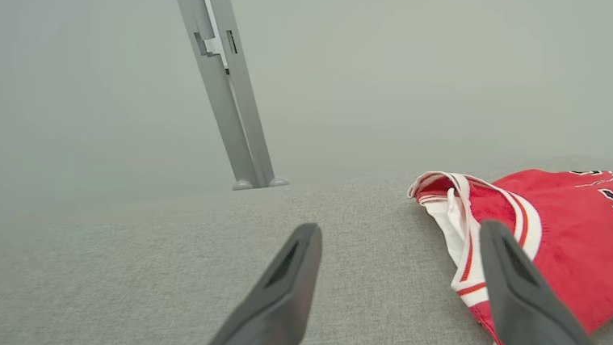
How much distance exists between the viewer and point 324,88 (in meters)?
0.692

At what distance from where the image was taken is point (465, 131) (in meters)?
0.688

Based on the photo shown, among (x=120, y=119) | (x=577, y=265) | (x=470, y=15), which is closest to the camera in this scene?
(x=577, y=265)

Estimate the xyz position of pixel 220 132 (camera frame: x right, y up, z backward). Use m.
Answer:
(-0.150, 0.070, -0.761)

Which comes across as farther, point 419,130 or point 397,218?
point 419,130

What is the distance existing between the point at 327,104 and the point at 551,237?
51.0 centimetres

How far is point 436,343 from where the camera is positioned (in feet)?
0.716

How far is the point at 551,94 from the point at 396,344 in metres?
0.609

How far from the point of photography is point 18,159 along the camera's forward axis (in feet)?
2.722

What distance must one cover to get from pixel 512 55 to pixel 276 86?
39.9 centimetres

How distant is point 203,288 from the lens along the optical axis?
1.006 ft

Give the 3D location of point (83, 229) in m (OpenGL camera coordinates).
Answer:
(-0.220, -0.058, -0.439)

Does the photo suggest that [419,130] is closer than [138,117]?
Yes

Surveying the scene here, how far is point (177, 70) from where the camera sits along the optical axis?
0.721 meters

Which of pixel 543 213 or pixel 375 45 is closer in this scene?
pixel 543 213

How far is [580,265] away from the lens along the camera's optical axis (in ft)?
0.670

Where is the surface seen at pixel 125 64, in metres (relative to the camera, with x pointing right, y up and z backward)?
(-0.290, 0.175, -0.726)

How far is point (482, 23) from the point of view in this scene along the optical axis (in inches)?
24.05

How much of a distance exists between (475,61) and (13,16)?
737 millimetres

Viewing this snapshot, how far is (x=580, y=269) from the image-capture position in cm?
20.2

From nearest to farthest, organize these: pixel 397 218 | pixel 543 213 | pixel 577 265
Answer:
pixel 577 265 → pixel 543 213 → pixel 397 218

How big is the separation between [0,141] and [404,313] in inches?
33.34

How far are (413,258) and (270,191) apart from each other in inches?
7.89
